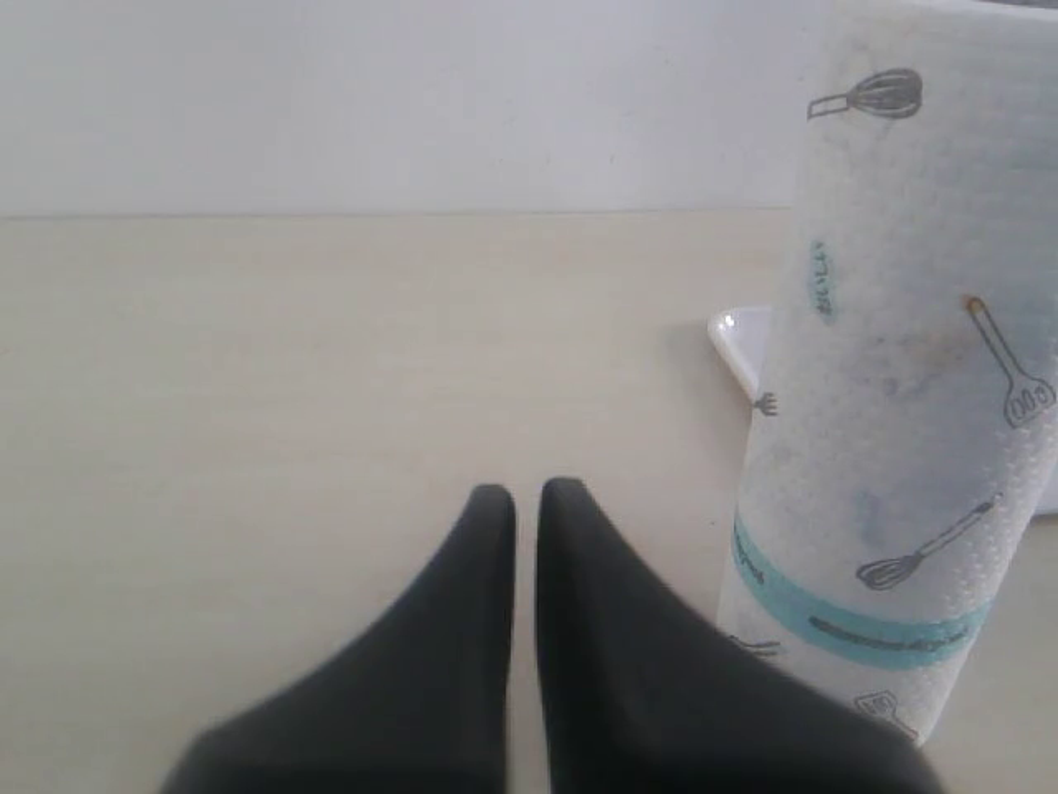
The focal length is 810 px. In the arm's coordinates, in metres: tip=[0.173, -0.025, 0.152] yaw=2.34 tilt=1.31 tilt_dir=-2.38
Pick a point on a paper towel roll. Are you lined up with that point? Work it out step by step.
Paper towel roll: pixel (900, 381)
Spot straight below the gripper: below the picture
Offset right in the picture ≈ 0.089 m
Offset up in the picture ≈ 0.079 m
Picture right, in the arm's axes = (cos(yaw), sin(yaw)) = (cos(2.34), sin(2.34)) = (-0.696, 0.718)
Picture up, in the arm's axes = (-sin(yaw), cos(yaw)) = (-0.718, -0.696)
Move = offset right × picture right + offset up × picture up = 0.089 × (-0.696, 0.718) + 0.079 × (-0.718, -0.696) = (-0.119, 0.009) m
New position = tip + move = (0.173, -0.025) + (-0.119, 0.009) = (0.054, -0.016) m
Length of the move = √((-0.119)² + 0.009²) = 0.119 m
Lined up (within 0.02 m)? 0.119 ≥ 0.02, so no
